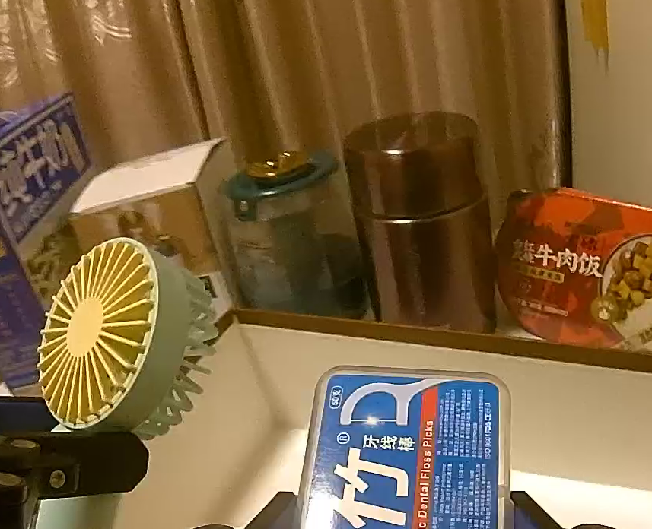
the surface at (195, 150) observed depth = 53.6 cm
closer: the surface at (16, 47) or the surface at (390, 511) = the surface at (390, 511)
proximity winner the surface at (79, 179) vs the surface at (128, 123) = the surface at (79, 179)
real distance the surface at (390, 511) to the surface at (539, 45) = 127.8 cm
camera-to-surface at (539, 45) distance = 116.9 cm
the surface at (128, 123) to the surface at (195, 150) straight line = 110.8 cm
